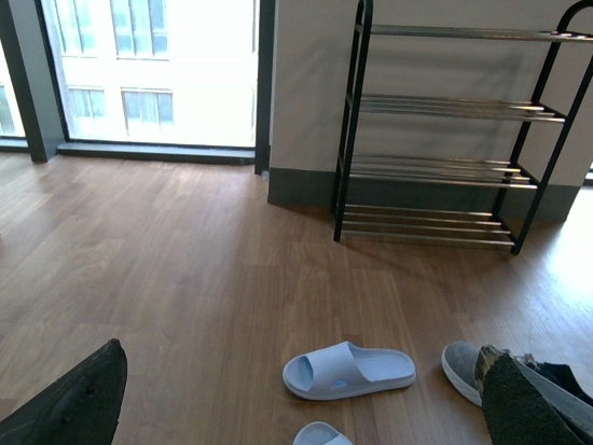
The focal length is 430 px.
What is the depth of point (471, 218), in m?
1.25
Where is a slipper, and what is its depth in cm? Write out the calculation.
Pixel: (341, 371)
Opposite edges: (343, 341), (353, 395)
Apparent size = sqrt((353 - 343)**2 + (395 - 341)**2) = 55 px
True size ~ 8.9 cm
Distance from the camera = focal length * true size / apparent size = 430 * 8.9 / 55 = 69.6 cm
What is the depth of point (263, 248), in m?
1.12
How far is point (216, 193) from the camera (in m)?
1.43
